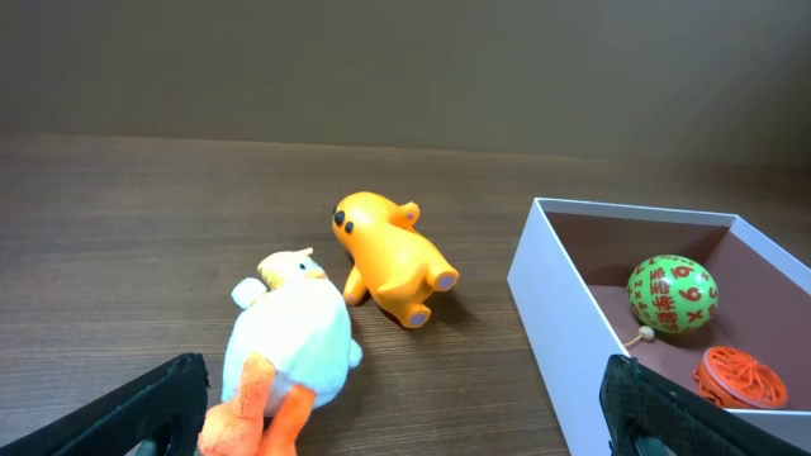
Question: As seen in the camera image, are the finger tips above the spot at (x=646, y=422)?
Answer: Yes.

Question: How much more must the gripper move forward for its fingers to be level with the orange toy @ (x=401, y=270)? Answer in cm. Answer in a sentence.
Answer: The forward distance from the fingertips along the gripper's axis to the orange toy @ (x=401, y=270) is 19 centimeters.

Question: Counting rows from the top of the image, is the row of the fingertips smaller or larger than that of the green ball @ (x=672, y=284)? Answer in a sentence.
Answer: The row number is larger for the fingertips.

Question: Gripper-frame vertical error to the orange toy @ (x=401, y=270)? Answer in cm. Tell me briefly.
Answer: Move the gripper 9 centimeters down.

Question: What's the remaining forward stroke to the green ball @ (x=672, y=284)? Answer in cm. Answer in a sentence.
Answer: In the gripper's forward direction, the gap from the tips to the green ball @ (x=672, y=284) measures 20 centimeters.

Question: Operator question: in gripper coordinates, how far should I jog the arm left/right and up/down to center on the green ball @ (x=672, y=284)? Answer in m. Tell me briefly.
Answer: You'd move 0.21 meters to the right and 0.11 meters down.

